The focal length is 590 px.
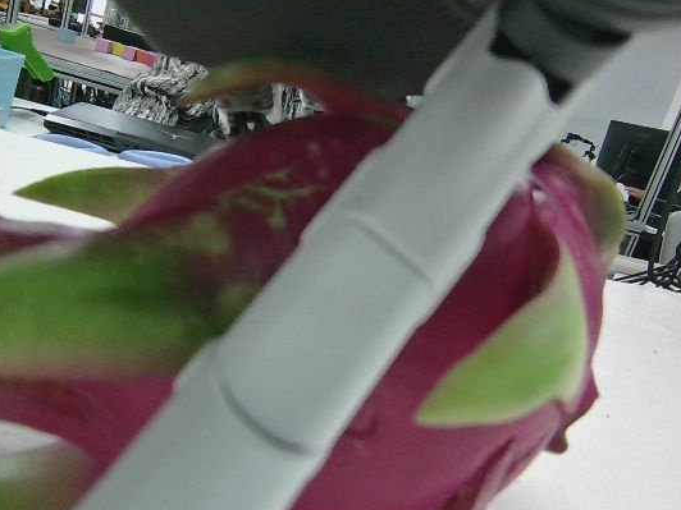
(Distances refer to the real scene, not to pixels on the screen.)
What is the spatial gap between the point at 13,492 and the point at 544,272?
0.104 metres

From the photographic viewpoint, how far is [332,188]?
0.087 m

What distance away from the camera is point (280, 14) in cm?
8.4

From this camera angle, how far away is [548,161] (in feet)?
0.363

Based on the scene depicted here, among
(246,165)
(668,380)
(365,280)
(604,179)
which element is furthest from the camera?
(668,380)

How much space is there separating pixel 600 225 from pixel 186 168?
0.079 metres

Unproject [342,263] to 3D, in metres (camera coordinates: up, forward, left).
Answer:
(-0.001, 0.066, 0.000)

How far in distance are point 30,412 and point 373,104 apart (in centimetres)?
7.2

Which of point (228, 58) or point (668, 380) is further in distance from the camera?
point (668, 380)

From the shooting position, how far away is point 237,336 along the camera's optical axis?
68 mm

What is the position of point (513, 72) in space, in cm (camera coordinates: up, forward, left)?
(2.1, 6.9, -2.0)

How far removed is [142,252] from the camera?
8.1cm

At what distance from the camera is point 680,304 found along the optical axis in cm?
58.8

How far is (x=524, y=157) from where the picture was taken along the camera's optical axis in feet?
0.234

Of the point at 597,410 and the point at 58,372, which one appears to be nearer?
the point at 58,372

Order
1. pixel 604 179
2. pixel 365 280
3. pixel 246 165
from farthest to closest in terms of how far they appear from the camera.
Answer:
pixel 604 179
pixel 246 165
pixel 365 280

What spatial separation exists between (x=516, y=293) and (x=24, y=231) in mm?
75

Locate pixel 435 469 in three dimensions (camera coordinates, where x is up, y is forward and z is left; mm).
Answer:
(-35, 98, -15)

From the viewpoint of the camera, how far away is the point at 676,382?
1.175 ft

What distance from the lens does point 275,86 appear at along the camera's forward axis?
0.108 m

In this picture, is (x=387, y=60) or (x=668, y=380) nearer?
(x=387, y=60)

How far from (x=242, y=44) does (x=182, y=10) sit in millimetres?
11

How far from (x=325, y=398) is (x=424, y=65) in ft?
0.186
